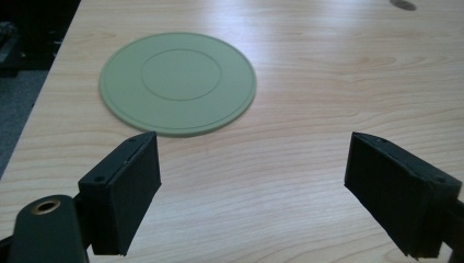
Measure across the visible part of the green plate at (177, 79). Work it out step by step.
Real size ≈ 15.4 cm
Edge pixels: (100, 84), (255, 84)
Apparent size = 255 − 100 = 155 px
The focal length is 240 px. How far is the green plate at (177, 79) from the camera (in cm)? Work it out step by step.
Distance = focal length × real size ÷ apparent size = 240 × 15.4 ÷ 155 = 23.8 cm
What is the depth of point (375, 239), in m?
0.170
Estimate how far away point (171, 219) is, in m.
0.165
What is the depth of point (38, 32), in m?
1.142
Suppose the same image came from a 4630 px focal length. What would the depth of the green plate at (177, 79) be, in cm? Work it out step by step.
Distance = focal length × real size ÷ apparent size = 4630 × 15.4 ÷ 155 = 460.0 cm
